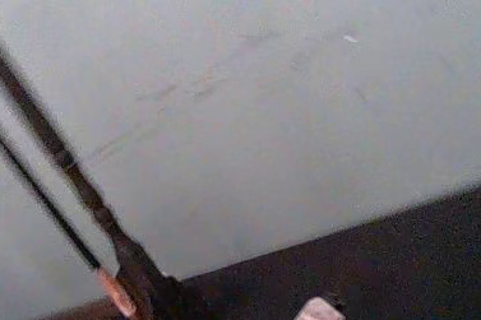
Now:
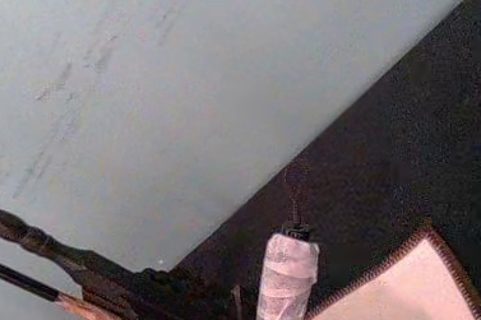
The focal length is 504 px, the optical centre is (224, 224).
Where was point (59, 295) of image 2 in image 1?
[99, 267]
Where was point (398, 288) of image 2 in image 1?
out of view
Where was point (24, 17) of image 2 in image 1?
[160, 34]
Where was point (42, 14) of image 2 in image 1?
[175, 39]
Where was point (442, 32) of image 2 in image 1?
[477, 194]
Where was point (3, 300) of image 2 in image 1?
[12, 244]
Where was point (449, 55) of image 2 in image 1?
[476, 215]
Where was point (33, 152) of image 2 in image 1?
[108, 137]
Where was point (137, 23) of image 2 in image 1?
[244, 79]
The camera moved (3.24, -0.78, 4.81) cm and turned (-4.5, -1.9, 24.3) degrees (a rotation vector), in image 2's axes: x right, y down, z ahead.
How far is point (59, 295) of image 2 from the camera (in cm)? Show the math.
Same point in image 1: (99, 267)
Lens distortion: small
With the camera's turn undone = (99, 267) rotated by (4.5, 1.9, -24.3) degrees = (137, 272)
Disparity in x = 137 - 59 = 78 px
Pixels from centre = 137 - 224 = -87 px
Depth = (focal length * move right - pixels from centre * move ahead) / disparity = (504 * 3.24 - (-87) * 4.81) / 78 = (1632.96 - (-418.47)) / 78 = 2051.43 / 78 = 26.3 cm
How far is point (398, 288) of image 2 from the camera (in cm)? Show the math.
Same point in image 1: out of view, so can't triangulate
Estimated depth ≈ 26.4 cm
